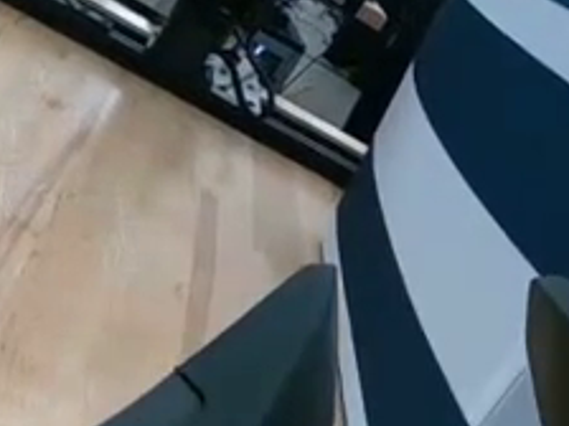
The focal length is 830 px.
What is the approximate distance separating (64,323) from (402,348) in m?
0.17

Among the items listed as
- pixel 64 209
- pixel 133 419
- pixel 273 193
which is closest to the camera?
pixel 133 419

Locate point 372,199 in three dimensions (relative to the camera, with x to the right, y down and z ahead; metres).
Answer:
(0.057, -0.009, 0.529)

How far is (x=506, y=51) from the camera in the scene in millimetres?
401

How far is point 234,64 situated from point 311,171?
0.404ft

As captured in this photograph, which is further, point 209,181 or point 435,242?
point 209,181

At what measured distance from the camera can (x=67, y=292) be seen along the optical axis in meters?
0.42

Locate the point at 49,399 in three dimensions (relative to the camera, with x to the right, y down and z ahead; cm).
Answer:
(-9.7, 7.8, 35.2)

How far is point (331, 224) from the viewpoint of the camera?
0.68m

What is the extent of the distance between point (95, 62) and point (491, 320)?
1.562 feet

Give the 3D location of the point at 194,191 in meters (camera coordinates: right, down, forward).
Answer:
(-0.065, -0.016, 0.604)

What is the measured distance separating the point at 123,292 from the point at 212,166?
228mm

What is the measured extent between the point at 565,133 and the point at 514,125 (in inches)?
1.73

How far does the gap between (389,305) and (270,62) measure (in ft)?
1.23

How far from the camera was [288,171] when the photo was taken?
2.464ft

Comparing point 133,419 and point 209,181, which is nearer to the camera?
point 133,419

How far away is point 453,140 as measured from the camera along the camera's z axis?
43.5 centimetres

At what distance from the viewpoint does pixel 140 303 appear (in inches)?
17.64

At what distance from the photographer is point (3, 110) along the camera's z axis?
54.5 centimetres

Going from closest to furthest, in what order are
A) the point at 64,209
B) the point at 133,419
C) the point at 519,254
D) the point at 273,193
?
the point at 133,419
the point at 519,254
the point at 64,209
the point at 273,193

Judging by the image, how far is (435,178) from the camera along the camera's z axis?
1.453ft

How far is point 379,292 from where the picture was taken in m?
0.47

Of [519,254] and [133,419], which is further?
[519,254]
